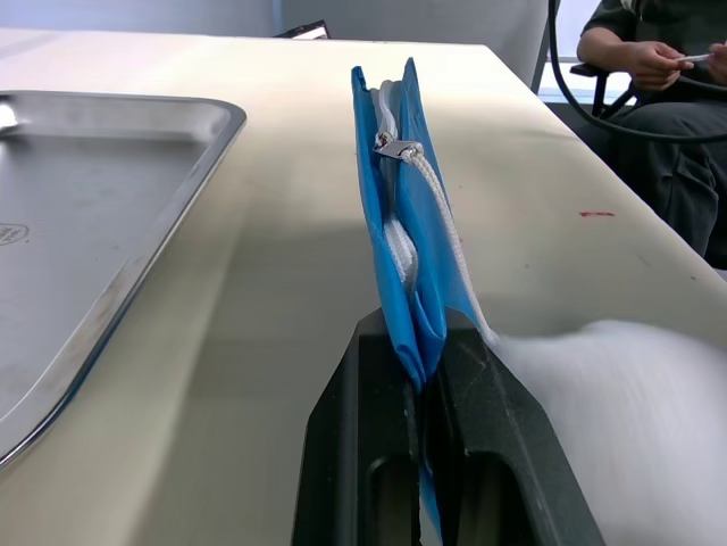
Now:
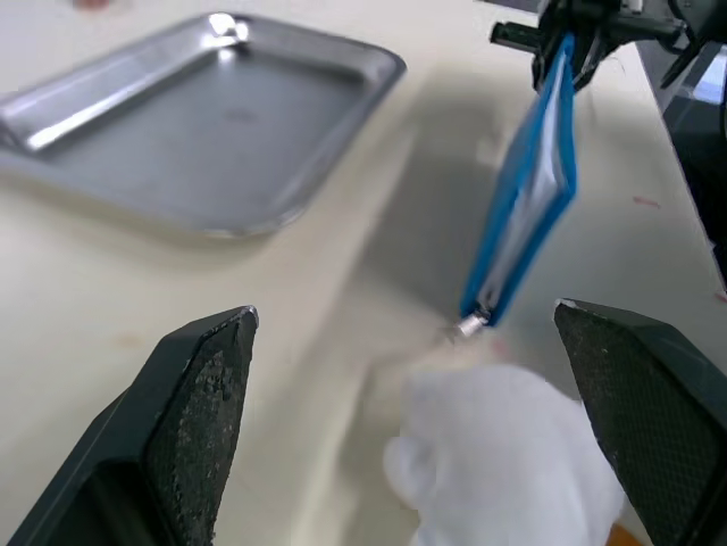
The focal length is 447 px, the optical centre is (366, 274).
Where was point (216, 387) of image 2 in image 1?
on the gripper
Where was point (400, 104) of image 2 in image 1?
[253, 163]
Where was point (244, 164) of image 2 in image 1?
[0, 319]
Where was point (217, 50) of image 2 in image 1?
out of view
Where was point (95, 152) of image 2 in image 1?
out of view
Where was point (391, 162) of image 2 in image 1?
[252, 248]
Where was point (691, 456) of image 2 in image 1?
on the gripper
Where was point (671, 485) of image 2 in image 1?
on the gripper
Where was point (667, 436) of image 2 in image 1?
on the gripper
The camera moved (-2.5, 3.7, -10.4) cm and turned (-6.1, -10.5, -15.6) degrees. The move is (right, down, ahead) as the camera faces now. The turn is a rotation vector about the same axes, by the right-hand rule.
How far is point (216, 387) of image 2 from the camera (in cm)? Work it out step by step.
In image 1: it moves with the camera, so can't triangulate
Depth ≈ 7.7 cm
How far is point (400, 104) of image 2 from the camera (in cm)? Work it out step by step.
In image 1: (253, 163)
Lens distortion: small
Without the rotation = (253, 163) rotated by (6.1, 10.5, 15.6) degrees = (374, 99)
Disparity in x = 374 − 400 = -26 px
Pixels from centre = 374 − 366 = 8 px
Depth = (focal length × move right − pixels from centre × move ahead) / disparity = (447 × (-2.5) − 8 × (-10.4)) / (-26) = (-1117.5 − (-83.2)) / (-26) = -1034.3 / (-26) = 39.8 cm
